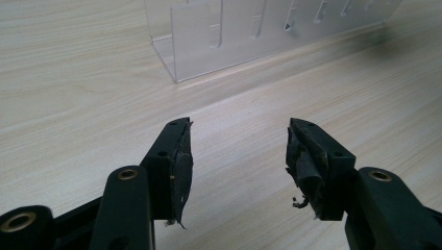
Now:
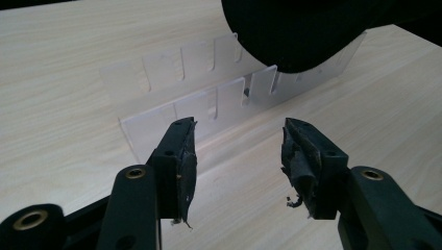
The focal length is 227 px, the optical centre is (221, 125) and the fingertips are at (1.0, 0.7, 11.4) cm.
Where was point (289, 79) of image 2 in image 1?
[336, 9]
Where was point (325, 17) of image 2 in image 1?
out of view
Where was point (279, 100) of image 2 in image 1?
[324, 32]
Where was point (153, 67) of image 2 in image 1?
out of view
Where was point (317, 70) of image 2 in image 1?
[366, 5]
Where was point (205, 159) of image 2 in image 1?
[243, 81]
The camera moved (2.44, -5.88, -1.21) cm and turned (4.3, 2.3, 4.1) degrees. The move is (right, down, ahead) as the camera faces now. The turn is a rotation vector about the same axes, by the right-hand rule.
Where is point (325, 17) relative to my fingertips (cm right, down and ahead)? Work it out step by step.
Same point in image 1: out of view, so can't triangulate
Depth by eye ≈ 18.1 cm
Right of the camera = (x - centre x) × depth / focal length = (325 - 221) × 18.1 / 227 = 8.3 cm
Down from the camera = (y - centre y) × depth / focal length = (17 - 125) × 18.1 / 227 = -8.6 cm
Offset = (right, down, depth) - fingertips = (8.3, -8.6, 18.1) - (1.0, 0.7, 11.4) = (7.3, -9.3, 6.7) cm
Is that point where the fingertips would close? no
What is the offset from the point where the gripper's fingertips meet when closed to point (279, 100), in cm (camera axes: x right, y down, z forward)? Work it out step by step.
Same point in image 1: (324, 32)
Lens distortion: small
With the camera's turn undone = (324, 32) rotated by (-4.3, -2.3, -4.1) degrees = (305, 46)
Disparity in y = 46 - 100 = -54 px
Pixels from centre = 46 - 125 = -79 px
Depth = (focal length × move down - pixels from centre × move ahead) / disparity = (227 × (-5.88) - (-79) × (-1.21)) / (-54) = (-1334.76 - 95.59) / (-54) = -1430.35 / (-54) = 26.5 cm
Right of the camera = (x - centre x) × depth / focal length = (279 - 221) × 26.5 / 227 = 6.8 cm
Down from the camera = (y - centre y) × depth / focal length = (100 - 125) × 26.5 / 227 = -2.9 cm
Offset = (right, down, depth) - fingertips = (6.8, -2.9, 26.5) - (1.0, 0.7, 11.4) = (5.8, -3.6, 15.1) cm
Is that point where the fingertips would close? no
